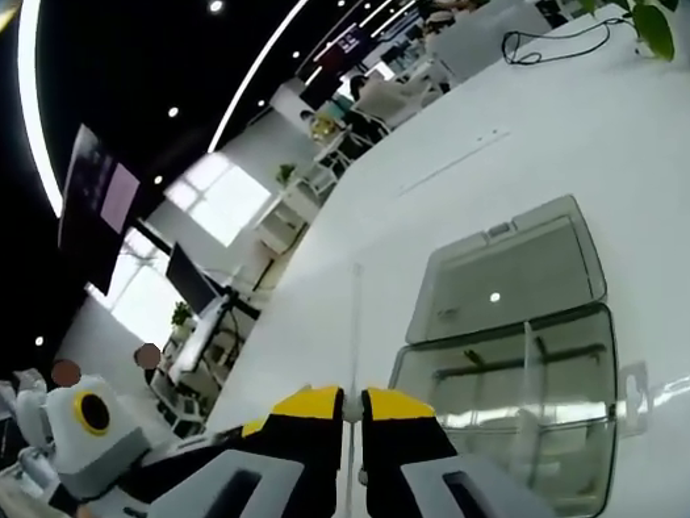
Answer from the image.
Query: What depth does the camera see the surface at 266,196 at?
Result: The surface at 266,196 is at a depth of 5.23 m.
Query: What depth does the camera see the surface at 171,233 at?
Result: The photo places the surface at 171,233 at a depth of 4.14 m.
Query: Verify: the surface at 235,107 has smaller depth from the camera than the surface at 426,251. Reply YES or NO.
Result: NO
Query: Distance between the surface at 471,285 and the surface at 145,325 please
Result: The surface at 471,285 and the surface at 145,325 are 4.73 m apart.
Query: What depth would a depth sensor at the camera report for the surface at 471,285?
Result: As far as I can tell, the surface at 471,285 is 0.22 m from the camera.
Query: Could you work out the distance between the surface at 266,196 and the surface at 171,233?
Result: The direct distance between the surface at 266,196 and the surface at 171,233 works out to 1.97 m.
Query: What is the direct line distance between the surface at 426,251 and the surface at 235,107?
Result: The distance separating the surface at 426,251 and the surface at 235,107 is roughly 5.59 m.
